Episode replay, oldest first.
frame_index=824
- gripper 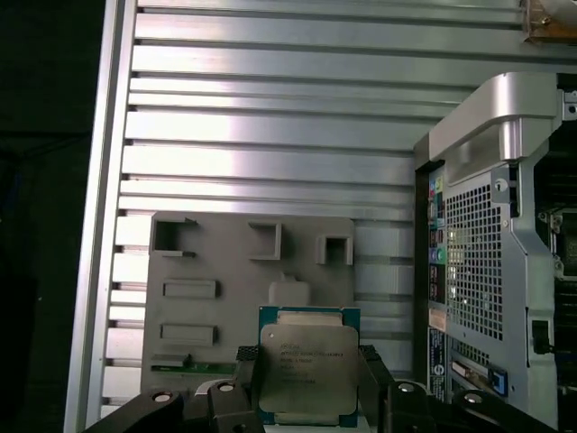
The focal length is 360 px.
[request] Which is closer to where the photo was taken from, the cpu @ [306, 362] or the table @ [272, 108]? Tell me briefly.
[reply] The cpu is closer.
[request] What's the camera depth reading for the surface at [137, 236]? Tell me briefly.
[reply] About 390 mm.
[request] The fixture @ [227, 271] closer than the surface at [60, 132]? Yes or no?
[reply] Yes.
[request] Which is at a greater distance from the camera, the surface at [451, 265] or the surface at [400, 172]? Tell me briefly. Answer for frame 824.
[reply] The surface at [400, 172], by depth.
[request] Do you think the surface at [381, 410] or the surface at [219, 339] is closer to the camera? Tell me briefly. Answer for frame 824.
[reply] The surface at [381, 410], by the look of it.
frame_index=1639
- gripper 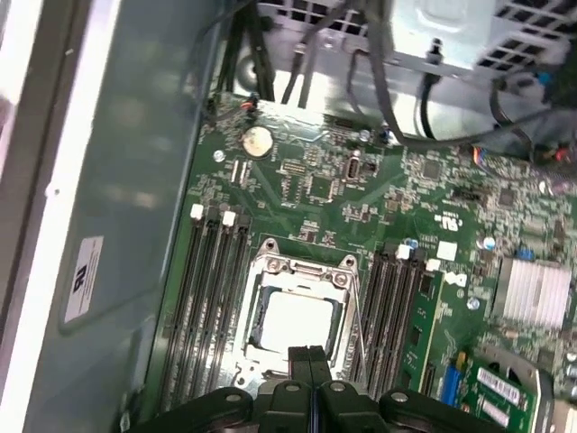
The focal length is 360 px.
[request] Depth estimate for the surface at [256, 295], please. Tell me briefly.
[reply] 238 mm.
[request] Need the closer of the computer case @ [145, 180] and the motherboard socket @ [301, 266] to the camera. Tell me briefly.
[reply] The closer one is the computer case.
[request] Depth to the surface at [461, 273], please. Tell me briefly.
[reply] Approximately 250 mm.
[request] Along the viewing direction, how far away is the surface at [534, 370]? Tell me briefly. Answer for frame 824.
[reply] 211 mm or so.
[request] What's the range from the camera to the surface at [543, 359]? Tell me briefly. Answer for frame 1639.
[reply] 253 mm.
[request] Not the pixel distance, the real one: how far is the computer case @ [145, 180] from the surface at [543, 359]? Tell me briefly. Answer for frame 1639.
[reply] They're about 290 mm apart.
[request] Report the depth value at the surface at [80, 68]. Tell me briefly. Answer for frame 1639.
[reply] Around 91 mm.
